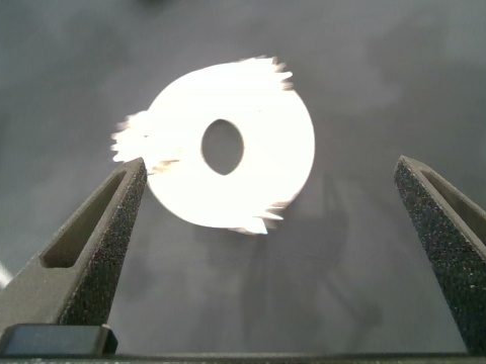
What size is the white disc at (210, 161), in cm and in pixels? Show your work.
True size ≈ 15.2 cm
Opposite edges: (166, 208), (287, 82)
Apparent size = √((287 - 166)² + (208 - 82)²) = 175 px
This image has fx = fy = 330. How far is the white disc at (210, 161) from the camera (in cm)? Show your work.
Distance from the camera = focal length × true size / apparent size = 330 × 15.2 / 175 = 28.7 cm
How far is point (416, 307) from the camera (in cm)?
27.8
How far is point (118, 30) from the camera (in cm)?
29.9
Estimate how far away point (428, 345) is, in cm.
27.8
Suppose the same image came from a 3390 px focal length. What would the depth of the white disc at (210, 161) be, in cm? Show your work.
Distance from the camera = focal length × true size / apparent size = 3390 × 15.2 / 175 = 294.4 cm
